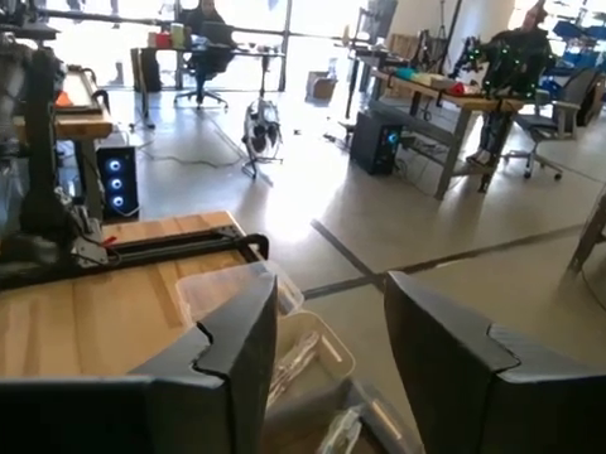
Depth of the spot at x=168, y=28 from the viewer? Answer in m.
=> Roughly 4.01 metres.
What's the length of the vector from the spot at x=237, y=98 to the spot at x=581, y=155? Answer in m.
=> Roughly 4.32 metres.
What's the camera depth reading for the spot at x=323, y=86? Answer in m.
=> Roughly 5.41 metres.
